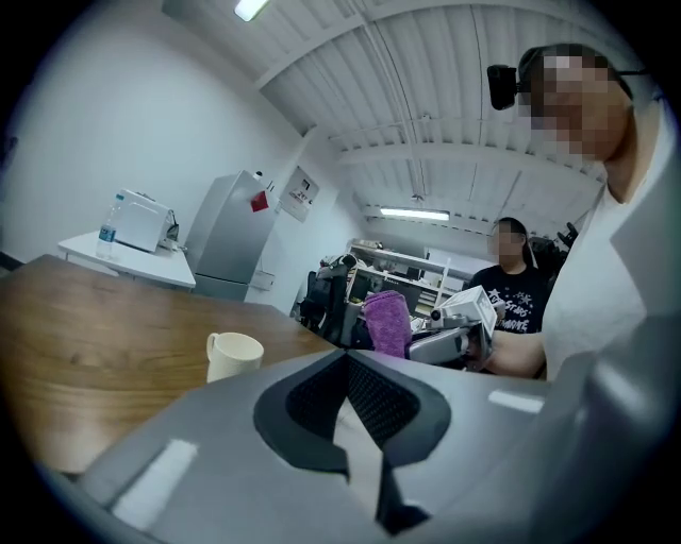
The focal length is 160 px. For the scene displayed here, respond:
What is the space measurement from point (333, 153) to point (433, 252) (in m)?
2.975

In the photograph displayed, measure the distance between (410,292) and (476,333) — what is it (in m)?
2.413

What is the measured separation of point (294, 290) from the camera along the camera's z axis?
2436 mm

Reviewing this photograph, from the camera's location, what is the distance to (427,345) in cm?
16.1

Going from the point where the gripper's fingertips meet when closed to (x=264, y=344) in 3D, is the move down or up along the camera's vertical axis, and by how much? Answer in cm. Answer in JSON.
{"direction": "down", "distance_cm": 17.2}

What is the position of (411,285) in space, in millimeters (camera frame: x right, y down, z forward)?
(1250, 259, 2809)

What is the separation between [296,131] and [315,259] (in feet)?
6.730

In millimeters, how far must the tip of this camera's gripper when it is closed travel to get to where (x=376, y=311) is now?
73

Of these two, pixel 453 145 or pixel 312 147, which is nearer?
pixel 453 145

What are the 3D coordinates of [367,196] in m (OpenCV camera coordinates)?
(0.549, -1.698, 3.389)

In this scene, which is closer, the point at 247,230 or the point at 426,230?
the point at 247,230

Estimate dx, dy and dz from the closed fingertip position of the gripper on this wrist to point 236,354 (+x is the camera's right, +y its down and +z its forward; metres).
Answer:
(-0.198, 0.096, 0.127)

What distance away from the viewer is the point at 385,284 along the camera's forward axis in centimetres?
267.2

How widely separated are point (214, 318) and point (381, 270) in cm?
352.0

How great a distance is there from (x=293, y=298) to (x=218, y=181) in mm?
1845

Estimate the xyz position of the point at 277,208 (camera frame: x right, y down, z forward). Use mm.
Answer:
(-641, -610, 1437)

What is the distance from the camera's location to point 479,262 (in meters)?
2.962

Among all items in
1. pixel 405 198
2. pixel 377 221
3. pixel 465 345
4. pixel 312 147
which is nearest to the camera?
pixel 465 345

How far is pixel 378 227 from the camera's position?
4.068 meters

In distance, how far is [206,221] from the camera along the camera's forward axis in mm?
1035

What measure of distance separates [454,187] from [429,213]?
0.636 m

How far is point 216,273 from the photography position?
3.585 feet

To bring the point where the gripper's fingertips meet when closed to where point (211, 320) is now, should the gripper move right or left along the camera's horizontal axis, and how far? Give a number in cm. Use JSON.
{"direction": "left", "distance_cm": 42.7}

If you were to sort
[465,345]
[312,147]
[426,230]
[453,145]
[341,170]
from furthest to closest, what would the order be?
[426,230] > [341,170] > [312,147] > [453,145] > [465,345]

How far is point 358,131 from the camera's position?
1.830 metres

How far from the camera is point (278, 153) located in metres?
1.749
